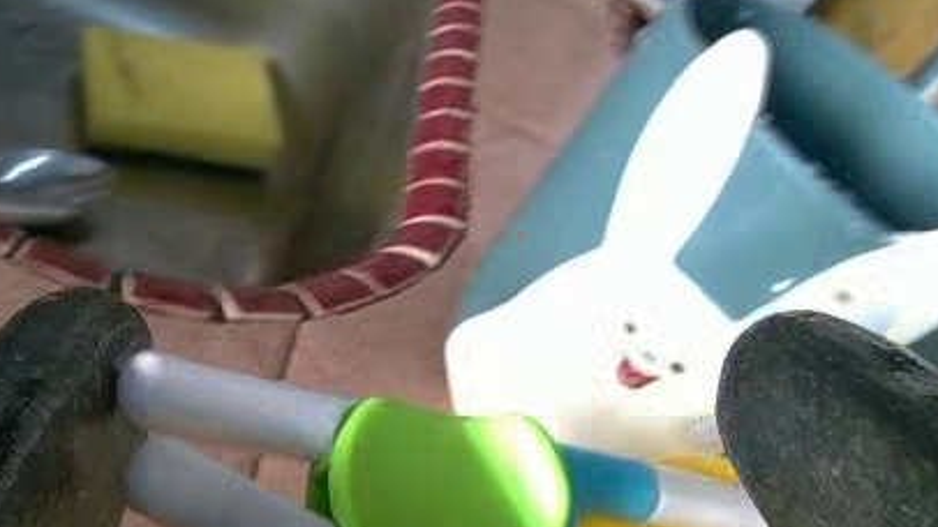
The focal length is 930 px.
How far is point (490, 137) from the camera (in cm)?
29.7
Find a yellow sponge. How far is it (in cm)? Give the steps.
Location: (197, 100)
Edges: (84, 85), (278, 110)
Apparent size = sqrt((278 - 84)^2 + (110 - 85)^2) = 196 px
Physical size ≈ 9.7 cm
Distance from the camera = focal length * physical size / apparent size = 930 * 9.7 / 196 = 46.0 cm
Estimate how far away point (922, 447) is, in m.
0.071
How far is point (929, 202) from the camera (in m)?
0.186
